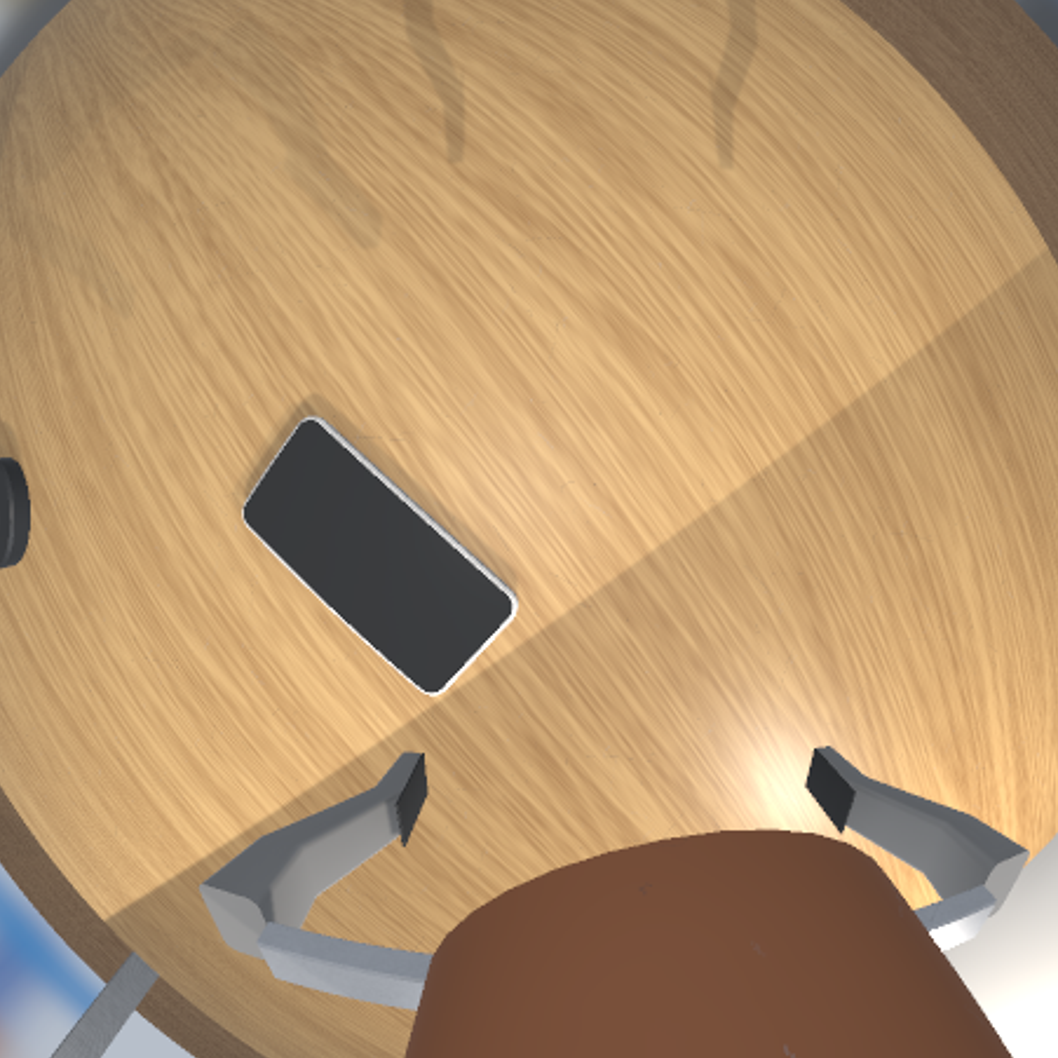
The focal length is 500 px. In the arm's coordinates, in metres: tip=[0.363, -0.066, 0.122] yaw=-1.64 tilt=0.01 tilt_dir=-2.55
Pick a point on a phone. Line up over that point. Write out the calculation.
Phone: at (376, 557)
Going straight down, the gripper lands at: (593, 635)
Offset right in the picture ≈ -0.105 m
Offset up in the picture ≈ 0.039 m
Picture right, in the arm's axes = (cos(yaw), sin(yaw)) = (cos(-1.64), sin(-1.64)) = (-0.069, -0.998)
Picture up, in the arm's axes = (-sin(yaw), cos(yaw)) = (0.998, -0.069)
Move = offset right × picture right + offset up × picture up = -0.105 × (-0.069, -0.998) + 0.039 × (0.998, -0.069) = (0.046, 0.102) m
Goal = tip + move = (0.363, -0.066) + (0.046, 0.102) = (0.409, 0.036) m
Distance to move = √(0.046² + 0.102²) = 0.112 m
Lined up already (within 0.02 m)? 0.112 ≥ 0.02, so no
